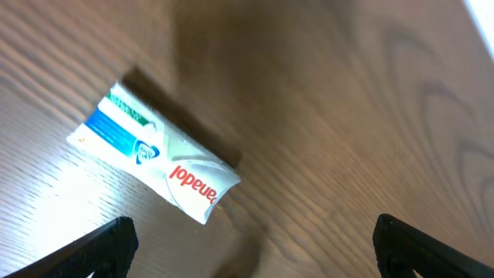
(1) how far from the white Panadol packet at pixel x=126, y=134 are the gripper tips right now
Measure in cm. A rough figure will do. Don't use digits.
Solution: twelve centimetres
